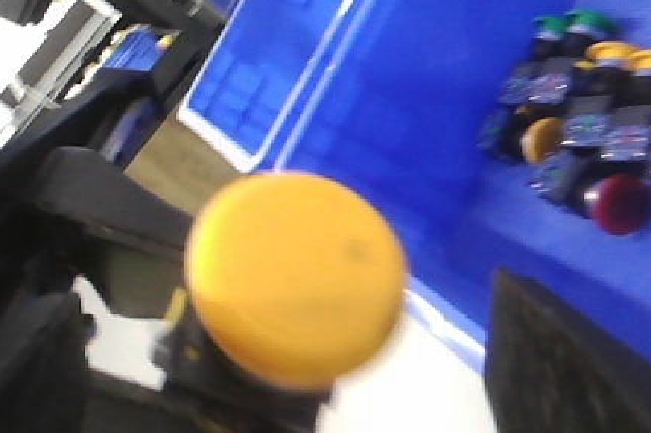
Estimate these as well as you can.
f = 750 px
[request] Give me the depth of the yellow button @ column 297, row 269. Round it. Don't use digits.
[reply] twelve centimetres
